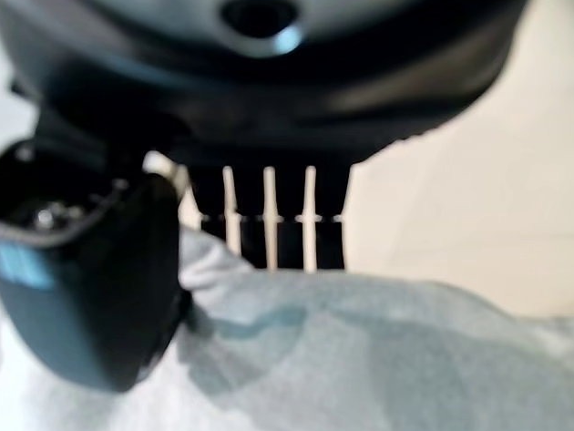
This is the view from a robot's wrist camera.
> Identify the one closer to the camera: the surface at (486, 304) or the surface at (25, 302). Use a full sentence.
Of the surface at (25, 302) and the surface at (486, 304), the one nearer the lens is the surface at (25, 302).
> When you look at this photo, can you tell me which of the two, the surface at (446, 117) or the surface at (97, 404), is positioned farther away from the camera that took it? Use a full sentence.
Comparing the surface at (97, 404) and the surface at (446, 117), the more distant object is the surface at (97, 404).
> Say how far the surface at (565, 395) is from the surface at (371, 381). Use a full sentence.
The segment joining the surface at (565, 395) and the surface at (371, 381) has a length of 7.0 cm.
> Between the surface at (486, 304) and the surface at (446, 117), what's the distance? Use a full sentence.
As the crow flies, the surface at (486, 304) to the surface at (446, 117) is 9.4 cm.
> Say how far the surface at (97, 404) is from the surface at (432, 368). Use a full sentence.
The segment joining the surface at (97, 404) and the surface at (432, 368) has a length of 14.3 cm.
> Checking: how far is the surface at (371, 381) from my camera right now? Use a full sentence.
The surface at (371, 381) sits 10.0 cm from the camera.
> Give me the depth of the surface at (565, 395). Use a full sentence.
In camera coordinates, the surface at (565, 395) has a depth of 9.4 cm.
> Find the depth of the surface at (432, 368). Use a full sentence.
As far as I can tell, the surface at (432, 368) is 10.0 cm from the camera.
